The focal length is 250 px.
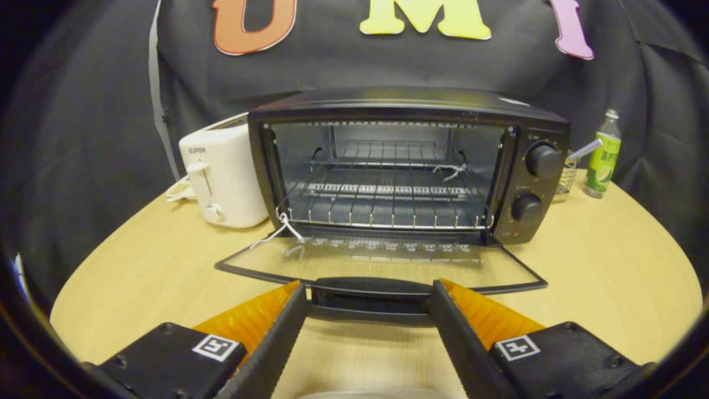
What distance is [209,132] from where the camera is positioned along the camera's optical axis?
0.960 ft

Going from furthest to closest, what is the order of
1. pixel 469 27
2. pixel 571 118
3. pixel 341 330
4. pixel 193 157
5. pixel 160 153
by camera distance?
pixel 160 153 → pixel 571 118 → pixel 469 27 → pixel 193 157 → pixel 341 330

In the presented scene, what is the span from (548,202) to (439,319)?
0.210 m

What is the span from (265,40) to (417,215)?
650 mm

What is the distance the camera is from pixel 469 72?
0.521m

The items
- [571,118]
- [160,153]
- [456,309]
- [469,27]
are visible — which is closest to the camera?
[456,309]

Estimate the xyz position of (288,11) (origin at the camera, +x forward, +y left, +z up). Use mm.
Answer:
(471, 197, 583)

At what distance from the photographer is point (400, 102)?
0.680 ft

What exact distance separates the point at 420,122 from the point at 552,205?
1.108ft

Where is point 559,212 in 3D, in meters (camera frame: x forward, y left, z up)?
(0.323, -0.351, -0.031)

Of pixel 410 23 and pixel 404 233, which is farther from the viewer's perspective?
pixel 410 23

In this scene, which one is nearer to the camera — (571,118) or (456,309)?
(456,309)

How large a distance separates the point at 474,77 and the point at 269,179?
589mm

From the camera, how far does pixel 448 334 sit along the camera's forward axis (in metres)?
0.101

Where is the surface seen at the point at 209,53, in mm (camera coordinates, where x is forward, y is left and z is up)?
(528, 455, 494)

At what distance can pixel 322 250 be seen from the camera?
30.3 centimetres

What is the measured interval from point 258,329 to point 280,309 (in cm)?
2.3

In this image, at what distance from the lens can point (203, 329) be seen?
80 millimetres

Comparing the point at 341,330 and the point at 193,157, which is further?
the point at 193,157

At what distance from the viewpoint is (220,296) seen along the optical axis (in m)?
0.233

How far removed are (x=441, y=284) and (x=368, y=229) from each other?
0.565 ft

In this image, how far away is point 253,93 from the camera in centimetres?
59.7

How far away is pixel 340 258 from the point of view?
29.0 cm
